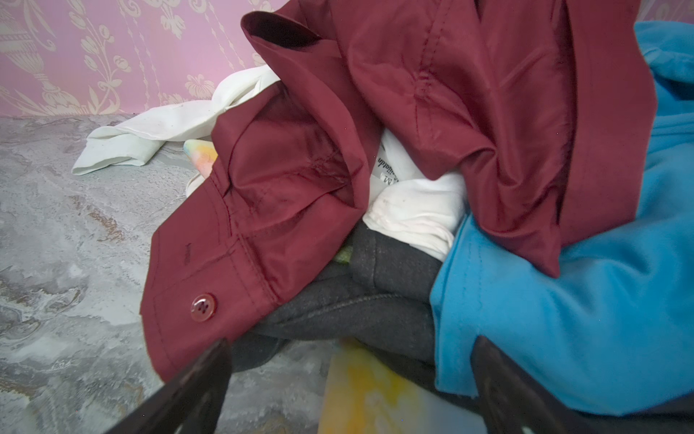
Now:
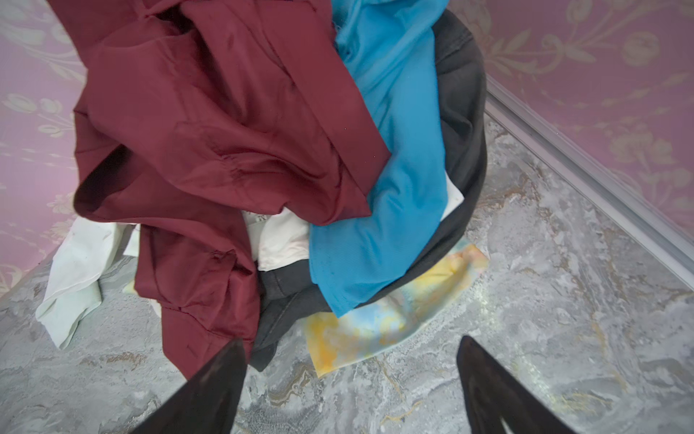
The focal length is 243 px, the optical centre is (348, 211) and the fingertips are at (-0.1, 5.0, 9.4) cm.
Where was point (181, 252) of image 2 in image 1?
[291, 134]
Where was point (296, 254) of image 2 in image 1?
[428, 236]
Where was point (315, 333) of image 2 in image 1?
[351, 387]
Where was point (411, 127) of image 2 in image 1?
out of view
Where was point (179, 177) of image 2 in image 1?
[362, 59]
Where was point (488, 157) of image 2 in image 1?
out of view
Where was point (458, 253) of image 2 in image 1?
out of view
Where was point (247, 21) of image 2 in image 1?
out of view
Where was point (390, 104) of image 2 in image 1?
[673, 157]
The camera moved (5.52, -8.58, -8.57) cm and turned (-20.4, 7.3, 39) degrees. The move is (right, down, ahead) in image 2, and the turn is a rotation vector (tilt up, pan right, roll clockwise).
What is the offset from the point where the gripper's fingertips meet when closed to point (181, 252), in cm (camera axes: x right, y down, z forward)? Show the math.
In image 1: (291, 134)
Lens distortion: small
With the camera's turn undone = (291, 134) rotated by (20.4, -7.3, -39) degrees = (170, 104)
Disparity in y = 104 - 252 = -148 px
Pixels from centre = 104 - 211 = -107 px
Depth = (focal length × move down - pixels from centre × move ahead) / disparity = (243 × (-8.58) - (-107) × (-8.57)) / (-148) = (-2084.94 - 916.99) / (-148) = -3001.93 / (-148) = 20.3 cm
Right of the camera = (x - centre x) × depth / focal length = (181 - 348) × 20.3 / 243 = -14.0 cm
Down from the camera = (y - centre y) × depth / focal length = (252 - 211) × 20.3 / 243 = 3.4 cm
Offset = (right, down, depth) - fingertips = (-14.0, 3.4, 20.3) - (-0.1, 5.0, 9.4) = (-13.9, -1.6, 10.9) cm
Would the fingertips close on that exact spot? no
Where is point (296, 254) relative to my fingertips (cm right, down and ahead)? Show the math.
In image 1: (428, 236)
Lens distortion: small
With the camera's turn undone = (428, 236) rotated by (20.4, -7.3, -39) degrees = (369, 107)
Disparity in y = 107 - 254 = -147 px
Pixels from centre = 107 - 211 = -104 px
Depth = (focal length × move down - pixels from centre × move ahead) / disparity = (243 × (-8.58) - (-104) × (-8.57)) / (-147) = (-2084.94 - 891.28) / (-147) = -2976.22 / (-147) = 20.2 cm
Right of the camera ≈ -4.4 cm
Down from the camera ≈ 3.3 cm
Offset = (right, down, depth) - fingertips = (-4.4, 3.3, 20.2) - (-0.1, 5.0, 9.4) = (-4.3, -1.7, 10.8) cm
Would the fingertips close on that exact spot? no
